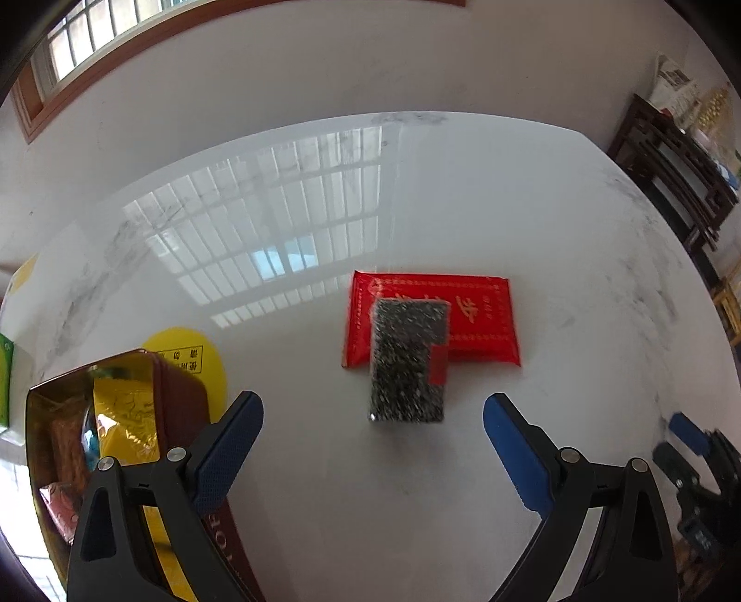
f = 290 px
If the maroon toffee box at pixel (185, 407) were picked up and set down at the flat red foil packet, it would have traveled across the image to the right.
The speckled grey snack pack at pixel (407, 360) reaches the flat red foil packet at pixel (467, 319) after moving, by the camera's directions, 0.040 m to the right, 0.017 m up and 0.034 m forward.
